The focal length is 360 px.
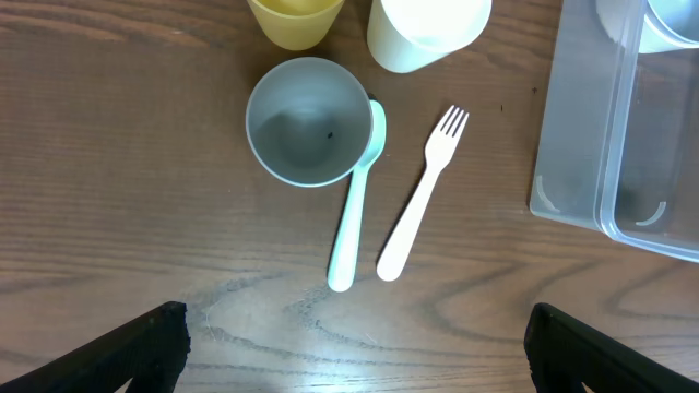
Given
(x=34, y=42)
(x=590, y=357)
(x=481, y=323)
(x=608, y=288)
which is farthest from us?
(x=608, y=288)

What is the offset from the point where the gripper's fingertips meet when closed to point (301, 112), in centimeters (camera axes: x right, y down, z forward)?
(-3.9, -10.1, 18.8)

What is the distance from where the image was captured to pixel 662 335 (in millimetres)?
362

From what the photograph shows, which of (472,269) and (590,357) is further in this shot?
(472,269)

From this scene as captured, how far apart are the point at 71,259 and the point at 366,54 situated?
285mm

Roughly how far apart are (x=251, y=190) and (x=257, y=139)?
0.077 meters

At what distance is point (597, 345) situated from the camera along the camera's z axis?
0.067 m

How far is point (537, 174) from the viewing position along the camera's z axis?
12.64 inches

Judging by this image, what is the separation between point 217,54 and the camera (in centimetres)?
28.1

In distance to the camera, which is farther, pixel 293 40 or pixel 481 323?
pixel 481 323

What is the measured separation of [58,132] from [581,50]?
41.2cm

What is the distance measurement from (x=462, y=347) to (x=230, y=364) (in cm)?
20.5

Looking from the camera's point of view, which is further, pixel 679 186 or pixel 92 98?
pixel 679 186

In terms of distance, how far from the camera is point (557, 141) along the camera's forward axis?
29.7 cm

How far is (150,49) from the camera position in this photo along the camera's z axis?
0.894 feet

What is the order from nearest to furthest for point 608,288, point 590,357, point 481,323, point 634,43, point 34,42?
point 590,357 < point 634,43 < point 34,42 < point 481,323 < point 608,288

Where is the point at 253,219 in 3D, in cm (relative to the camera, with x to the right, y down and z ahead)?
(-8.0, 1.8, 29.0)

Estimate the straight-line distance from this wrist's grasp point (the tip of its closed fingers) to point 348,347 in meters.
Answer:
0.233

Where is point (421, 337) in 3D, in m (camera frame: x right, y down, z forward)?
(0.062, 0.126, 0.318)

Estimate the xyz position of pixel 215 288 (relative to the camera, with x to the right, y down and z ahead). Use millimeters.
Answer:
(-111, 74, 287)

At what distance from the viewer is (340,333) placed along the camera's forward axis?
1.002 feet

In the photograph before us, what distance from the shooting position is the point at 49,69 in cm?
26.1

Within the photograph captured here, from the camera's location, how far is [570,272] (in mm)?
341

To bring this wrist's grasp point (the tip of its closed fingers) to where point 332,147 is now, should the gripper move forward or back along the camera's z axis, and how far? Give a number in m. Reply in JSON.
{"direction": "forward", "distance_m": 0.194}

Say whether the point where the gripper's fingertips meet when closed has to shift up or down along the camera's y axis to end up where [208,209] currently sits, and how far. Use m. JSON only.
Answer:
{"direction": "up", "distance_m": 0.024}

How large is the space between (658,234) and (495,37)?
0.260m
